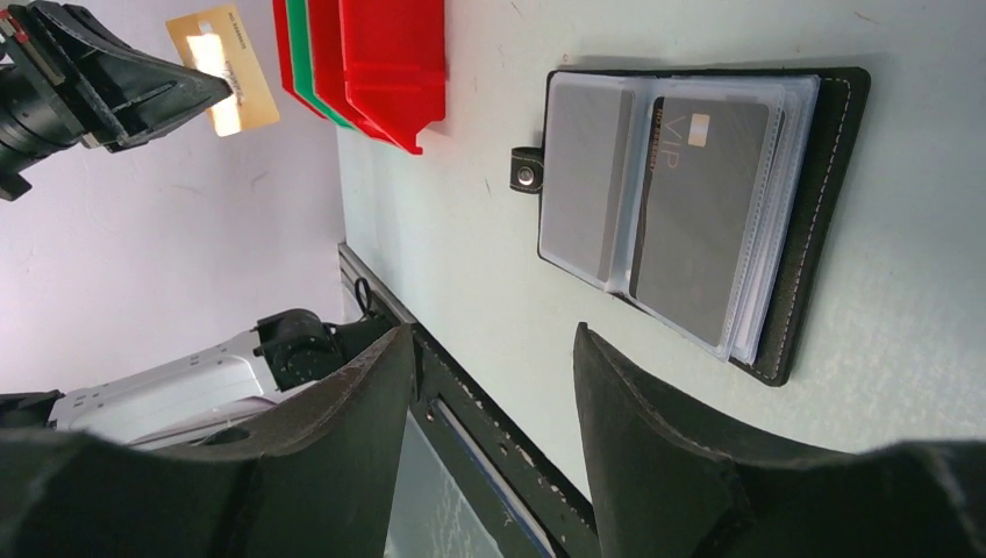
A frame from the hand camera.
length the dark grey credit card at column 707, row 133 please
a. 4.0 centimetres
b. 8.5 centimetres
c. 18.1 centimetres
b
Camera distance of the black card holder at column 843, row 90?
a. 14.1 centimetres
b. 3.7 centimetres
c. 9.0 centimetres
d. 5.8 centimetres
a
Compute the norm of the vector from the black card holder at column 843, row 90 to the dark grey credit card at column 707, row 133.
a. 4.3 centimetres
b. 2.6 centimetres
a
